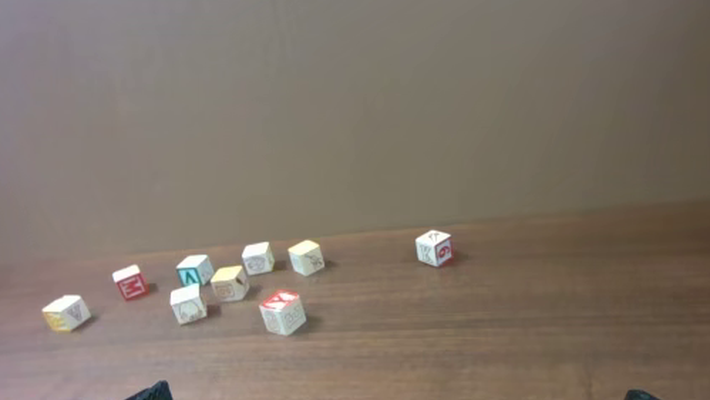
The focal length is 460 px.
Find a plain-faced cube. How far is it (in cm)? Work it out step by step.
Location: (433, 244)
Edge pixels: (416, 248), (451, 248)
Size in pixels = 451 − 416 = 35 px
Actual size ≈ 4.1 cm
Depth = focal length × actual size ÷ size in pixels = 460 × 4.1 ÷ 35 = 53.9 cm
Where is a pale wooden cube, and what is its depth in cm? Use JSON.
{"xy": [306, 256], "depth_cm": 55.4}
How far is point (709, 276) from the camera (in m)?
0.428
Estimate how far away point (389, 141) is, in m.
0.597
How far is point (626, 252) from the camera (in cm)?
49.0
